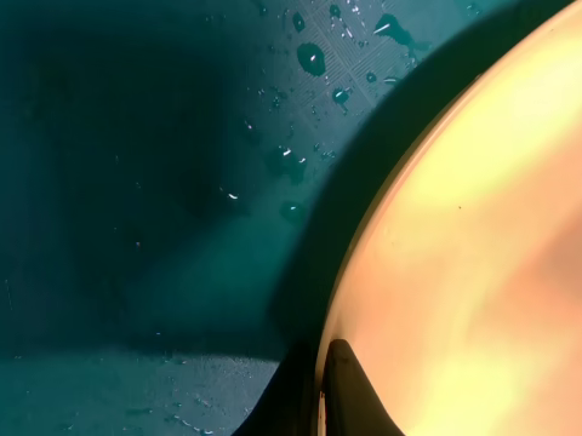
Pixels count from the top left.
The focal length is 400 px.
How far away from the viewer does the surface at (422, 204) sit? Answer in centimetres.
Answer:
The distance from the camera to the surface at (422, 204) is 9 cm.
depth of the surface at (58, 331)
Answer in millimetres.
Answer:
The surface at (58, 331) sits 89 mm from the camera.
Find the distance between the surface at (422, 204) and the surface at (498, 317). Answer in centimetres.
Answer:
The actual distance between the surface at (422, 204) and the surface at (498, 317) is close to 4 cm.
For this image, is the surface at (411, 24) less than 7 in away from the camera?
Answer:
Yes
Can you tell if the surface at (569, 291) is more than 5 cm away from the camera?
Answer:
Yes
